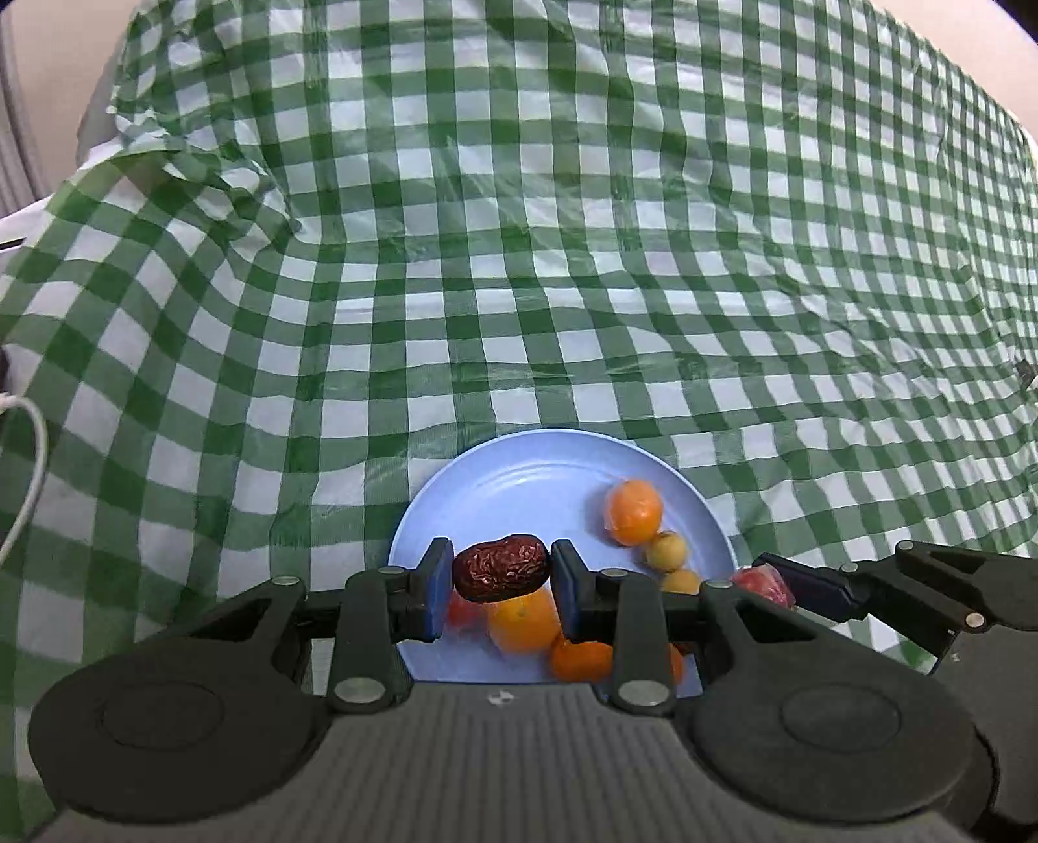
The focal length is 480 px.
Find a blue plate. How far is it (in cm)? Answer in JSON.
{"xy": [519, 467], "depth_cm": 30.5}
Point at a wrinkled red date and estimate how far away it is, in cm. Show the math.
Position in the image: (503, 565)
Edge pixels: (493, 540), (509, 600)
Size in the image = sqrt((509 - 493)^2 + (600 - 540)^2) = 62 px
Actual size: about 1.9 cm
Depth = focal length * actual size / size in the image = 480 * 1.9 / 62 = 14.7 cm
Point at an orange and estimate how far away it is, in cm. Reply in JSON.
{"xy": [523, 622], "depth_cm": 22.3}
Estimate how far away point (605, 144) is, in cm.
43.3
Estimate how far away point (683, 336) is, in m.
0.414
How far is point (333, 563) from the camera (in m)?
0.262
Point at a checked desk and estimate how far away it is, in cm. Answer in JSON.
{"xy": [584, 259], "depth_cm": 46.0}
